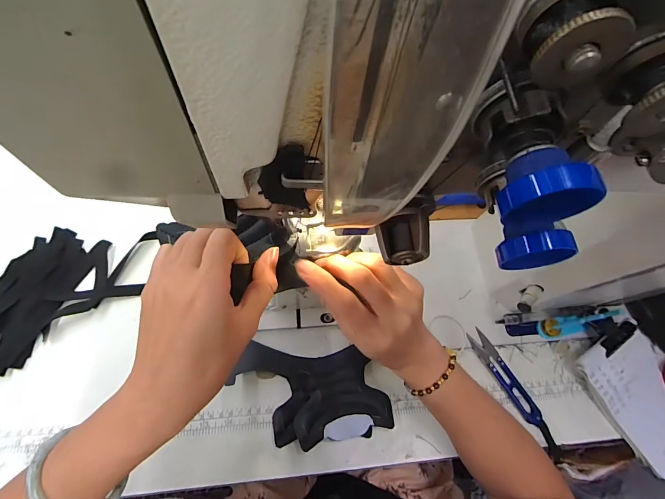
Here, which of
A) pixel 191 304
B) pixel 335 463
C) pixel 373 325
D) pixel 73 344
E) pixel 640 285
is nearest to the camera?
pixel 191 304

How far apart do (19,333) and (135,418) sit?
31.5 cm

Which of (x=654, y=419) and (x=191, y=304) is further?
(x=654, y=419)

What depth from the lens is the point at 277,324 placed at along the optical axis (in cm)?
41.9

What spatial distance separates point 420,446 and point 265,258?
0.972 feet

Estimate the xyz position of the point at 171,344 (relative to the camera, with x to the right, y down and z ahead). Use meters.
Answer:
(-0.093, 0.055, 0.202)

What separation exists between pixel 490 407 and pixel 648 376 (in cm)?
28.2

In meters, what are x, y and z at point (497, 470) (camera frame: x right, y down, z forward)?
(0.155, 0.207, 0.325)

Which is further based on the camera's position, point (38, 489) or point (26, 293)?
point (26, 293)

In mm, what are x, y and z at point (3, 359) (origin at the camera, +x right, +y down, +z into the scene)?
(-367, 122, 387)

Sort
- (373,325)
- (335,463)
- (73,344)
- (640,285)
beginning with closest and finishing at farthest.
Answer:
(373,325) → (335,463) → (73,344) → (640,285)

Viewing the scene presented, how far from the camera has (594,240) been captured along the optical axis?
300mm

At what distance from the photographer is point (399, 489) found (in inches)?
20.80

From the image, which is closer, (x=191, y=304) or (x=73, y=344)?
(x=191, y=304)

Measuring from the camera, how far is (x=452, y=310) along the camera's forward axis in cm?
46.2

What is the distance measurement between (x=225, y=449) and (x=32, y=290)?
0.300 meters

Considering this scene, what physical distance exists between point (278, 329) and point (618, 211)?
348mm

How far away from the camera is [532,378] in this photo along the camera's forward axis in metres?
0.439

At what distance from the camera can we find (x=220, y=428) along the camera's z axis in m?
0.378

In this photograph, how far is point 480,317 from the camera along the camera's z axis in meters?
0.464

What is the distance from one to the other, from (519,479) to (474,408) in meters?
0.080

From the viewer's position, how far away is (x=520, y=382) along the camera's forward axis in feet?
1.420

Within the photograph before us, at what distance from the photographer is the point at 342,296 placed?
8.90 inches
